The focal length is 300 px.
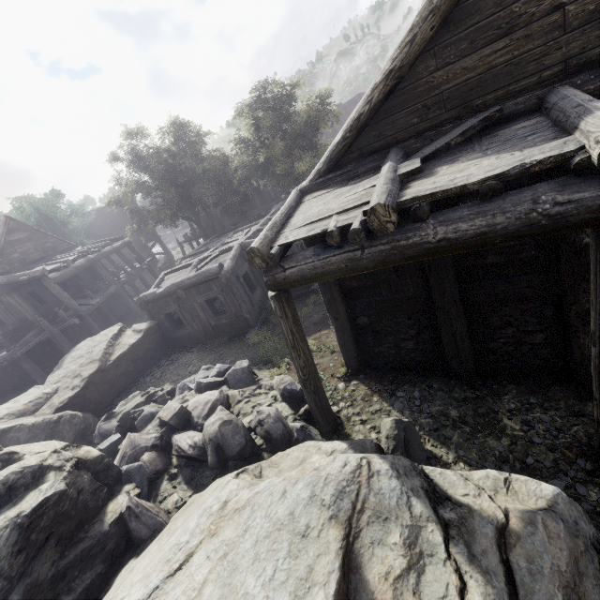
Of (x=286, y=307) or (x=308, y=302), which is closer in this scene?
(x=286, y=307)

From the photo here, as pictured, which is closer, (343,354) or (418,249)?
(418,249)

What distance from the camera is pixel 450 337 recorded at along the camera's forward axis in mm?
6328

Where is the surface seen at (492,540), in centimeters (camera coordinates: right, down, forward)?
(210, 262, 327)

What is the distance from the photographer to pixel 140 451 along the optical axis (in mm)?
6688

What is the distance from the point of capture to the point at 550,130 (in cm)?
366

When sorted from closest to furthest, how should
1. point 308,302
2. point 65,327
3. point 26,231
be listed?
point 308,302
point 65,327
point 26,231

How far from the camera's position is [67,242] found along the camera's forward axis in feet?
71.7

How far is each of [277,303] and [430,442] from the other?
3.99m

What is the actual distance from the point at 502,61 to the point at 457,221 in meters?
2.80

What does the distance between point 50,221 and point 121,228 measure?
7.70 meters

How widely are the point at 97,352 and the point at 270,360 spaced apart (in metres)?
7.06

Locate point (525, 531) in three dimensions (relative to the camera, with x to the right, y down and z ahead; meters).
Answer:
(2.48, 2.54, 3.30)

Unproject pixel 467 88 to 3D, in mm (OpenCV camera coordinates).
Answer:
(2593, -3276, 4648)

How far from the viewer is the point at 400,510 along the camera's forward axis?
3539mm

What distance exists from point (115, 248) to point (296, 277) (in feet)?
76.7

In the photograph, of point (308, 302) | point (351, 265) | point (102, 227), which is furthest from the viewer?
point (102, 227)

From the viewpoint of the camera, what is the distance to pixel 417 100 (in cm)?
497

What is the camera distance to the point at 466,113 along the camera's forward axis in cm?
484

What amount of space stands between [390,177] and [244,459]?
595cm

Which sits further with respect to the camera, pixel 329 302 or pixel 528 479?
pixel 329 302

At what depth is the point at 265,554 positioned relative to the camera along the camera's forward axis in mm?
3441

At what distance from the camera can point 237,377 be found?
8.41 m
